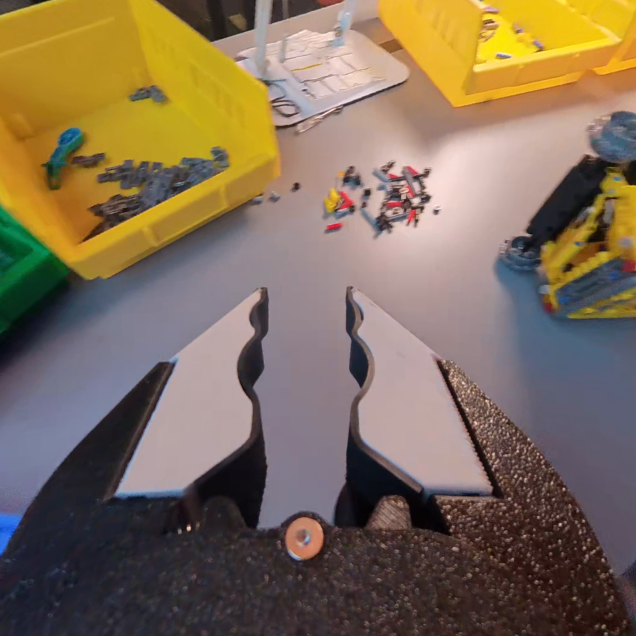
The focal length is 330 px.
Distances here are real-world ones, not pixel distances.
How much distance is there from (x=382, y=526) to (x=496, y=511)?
21mm

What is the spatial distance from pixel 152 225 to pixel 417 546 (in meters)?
0.305

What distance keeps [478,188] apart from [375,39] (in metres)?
0.335

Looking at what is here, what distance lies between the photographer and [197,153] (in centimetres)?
39.8

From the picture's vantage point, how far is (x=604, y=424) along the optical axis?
25.3 centimetres

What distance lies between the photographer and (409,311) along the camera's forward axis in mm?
301

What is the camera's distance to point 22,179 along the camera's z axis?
297mm

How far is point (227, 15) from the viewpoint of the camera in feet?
6.723

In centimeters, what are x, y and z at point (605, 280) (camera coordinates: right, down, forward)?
(19.5, -2.5, 23.0)

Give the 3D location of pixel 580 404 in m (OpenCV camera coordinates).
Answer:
(0.205, 0.068, 0.260)

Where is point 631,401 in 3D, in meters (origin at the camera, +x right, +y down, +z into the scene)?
(0.246, 0.066, 0.261)

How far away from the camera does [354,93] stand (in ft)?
1.468

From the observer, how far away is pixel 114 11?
392 mm

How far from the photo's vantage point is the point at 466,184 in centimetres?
37.7

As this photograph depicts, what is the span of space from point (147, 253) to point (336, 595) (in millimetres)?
342

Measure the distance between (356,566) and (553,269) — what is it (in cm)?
30.2

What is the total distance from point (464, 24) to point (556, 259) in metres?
0.302

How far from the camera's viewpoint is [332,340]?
0.287m
